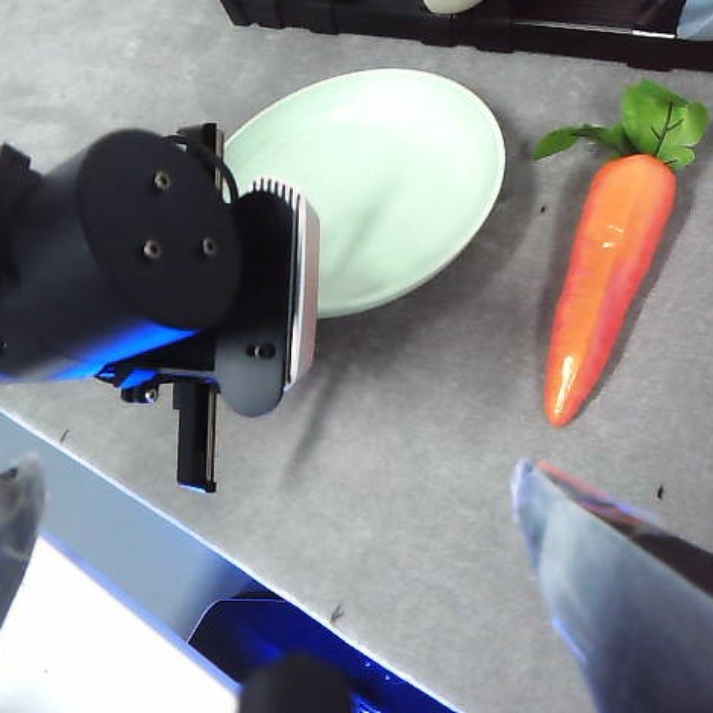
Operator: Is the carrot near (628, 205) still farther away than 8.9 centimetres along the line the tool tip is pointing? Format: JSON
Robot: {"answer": true}
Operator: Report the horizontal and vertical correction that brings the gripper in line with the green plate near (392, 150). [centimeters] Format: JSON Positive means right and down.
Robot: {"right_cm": 6.9, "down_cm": -3.1}
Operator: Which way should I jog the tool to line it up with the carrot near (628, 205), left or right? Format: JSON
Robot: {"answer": "right"}
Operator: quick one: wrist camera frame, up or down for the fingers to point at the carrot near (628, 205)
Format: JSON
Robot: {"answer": "up"}
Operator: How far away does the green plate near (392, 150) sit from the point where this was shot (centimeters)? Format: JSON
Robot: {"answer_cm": 43.5}
